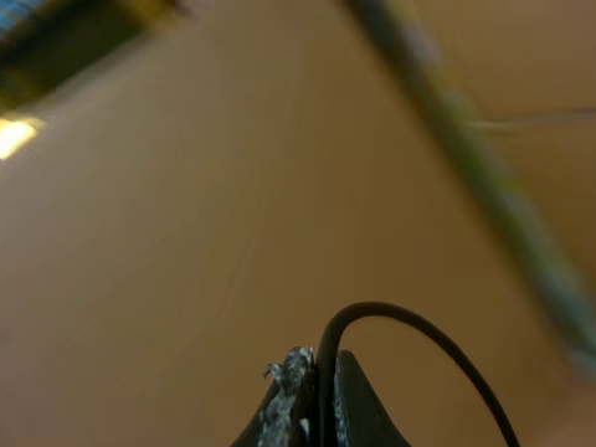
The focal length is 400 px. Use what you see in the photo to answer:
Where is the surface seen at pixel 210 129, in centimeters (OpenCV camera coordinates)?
(-10.1, -11.0, 48.1)

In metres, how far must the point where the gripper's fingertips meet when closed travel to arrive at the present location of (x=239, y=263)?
0.414

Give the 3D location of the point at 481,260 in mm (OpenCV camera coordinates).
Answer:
(255, 51, 542)

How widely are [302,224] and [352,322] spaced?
14.5 centimetres

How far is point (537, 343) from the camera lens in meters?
0.565

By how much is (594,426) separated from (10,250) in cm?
79.2

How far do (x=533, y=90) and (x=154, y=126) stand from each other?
16.55 inches

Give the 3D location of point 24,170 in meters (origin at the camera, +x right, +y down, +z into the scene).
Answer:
(-0.300, -0.058, 0.468)

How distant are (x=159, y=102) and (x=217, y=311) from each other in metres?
0.255

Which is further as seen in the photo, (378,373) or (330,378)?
(378,373)

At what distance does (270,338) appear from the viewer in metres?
0.515

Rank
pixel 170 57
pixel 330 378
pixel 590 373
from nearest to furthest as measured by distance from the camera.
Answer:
pixel 330 378 → pixel 170 57 → pixel 590 373

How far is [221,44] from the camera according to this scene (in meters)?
0.472

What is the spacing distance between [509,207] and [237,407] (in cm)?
45.4

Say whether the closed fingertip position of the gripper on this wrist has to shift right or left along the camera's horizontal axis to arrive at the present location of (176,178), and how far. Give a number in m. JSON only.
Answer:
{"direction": "left", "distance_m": 0.147}

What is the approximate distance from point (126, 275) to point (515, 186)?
0.517 metres

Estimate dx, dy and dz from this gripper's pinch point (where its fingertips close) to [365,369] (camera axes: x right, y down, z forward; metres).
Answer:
(0.084, 0.161, 0.440)

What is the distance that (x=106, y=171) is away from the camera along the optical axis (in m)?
0.476

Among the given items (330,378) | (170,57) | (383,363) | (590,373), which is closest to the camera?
(330,378)

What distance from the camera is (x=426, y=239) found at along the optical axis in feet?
1.734

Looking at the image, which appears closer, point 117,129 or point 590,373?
point 117,129

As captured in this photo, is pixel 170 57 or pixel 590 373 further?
pixel 590 373

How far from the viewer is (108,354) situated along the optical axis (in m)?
0.497

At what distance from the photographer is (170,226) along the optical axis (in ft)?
1.603

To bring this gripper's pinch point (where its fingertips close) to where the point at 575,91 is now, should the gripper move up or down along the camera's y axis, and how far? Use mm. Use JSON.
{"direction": "up", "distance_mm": 161}

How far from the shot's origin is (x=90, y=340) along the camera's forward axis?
0.493 meters

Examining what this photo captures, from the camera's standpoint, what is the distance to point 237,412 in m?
0.521
